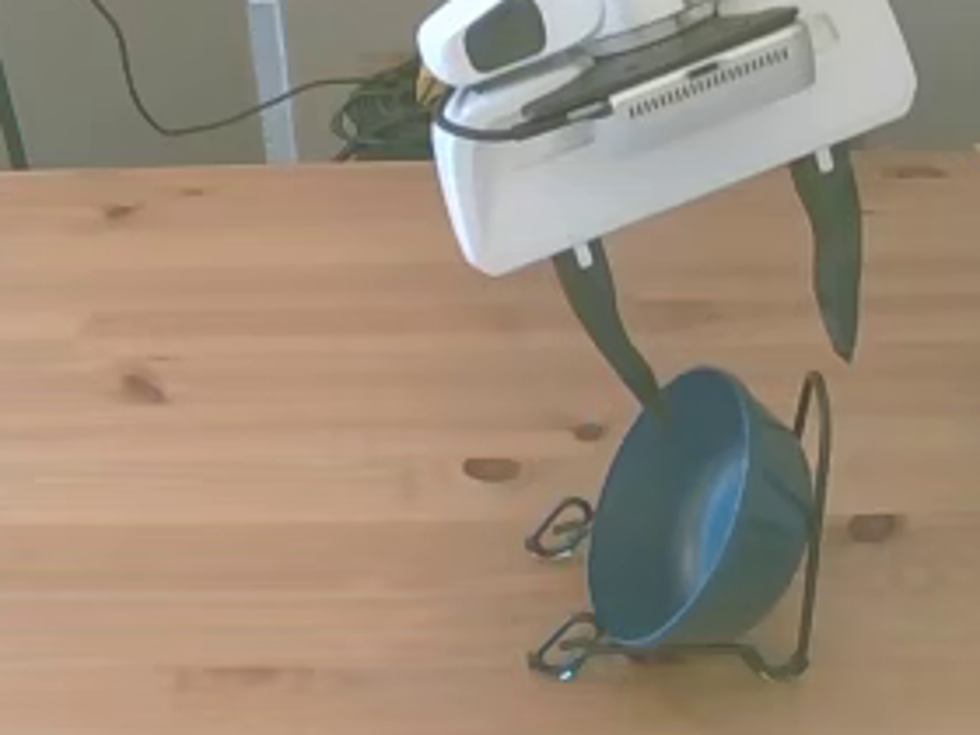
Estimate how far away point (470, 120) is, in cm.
53.5
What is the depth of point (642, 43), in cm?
53.1
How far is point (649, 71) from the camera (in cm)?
54.9
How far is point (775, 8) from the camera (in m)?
0.546
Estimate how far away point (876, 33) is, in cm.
55.4
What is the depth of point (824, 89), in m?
0.557
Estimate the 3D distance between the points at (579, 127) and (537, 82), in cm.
3.1
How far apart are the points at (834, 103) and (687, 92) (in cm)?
6.2
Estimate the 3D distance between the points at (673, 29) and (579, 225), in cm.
8.7
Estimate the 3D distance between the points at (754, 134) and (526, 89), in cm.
9.9
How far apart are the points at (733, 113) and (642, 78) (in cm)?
4.0
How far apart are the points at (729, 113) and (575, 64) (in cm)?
7.0
